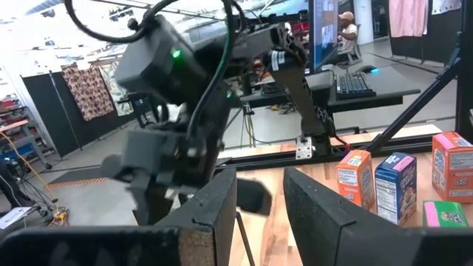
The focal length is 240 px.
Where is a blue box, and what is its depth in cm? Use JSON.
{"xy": [396, 171], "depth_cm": 41.9}
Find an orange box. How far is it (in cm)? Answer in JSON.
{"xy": [452, 150], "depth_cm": 43.8}
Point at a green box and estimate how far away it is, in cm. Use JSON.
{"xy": [444, 213], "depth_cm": 30.8}
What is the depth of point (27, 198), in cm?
286.4
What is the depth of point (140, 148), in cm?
20.6
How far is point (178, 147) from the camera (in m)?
0.20
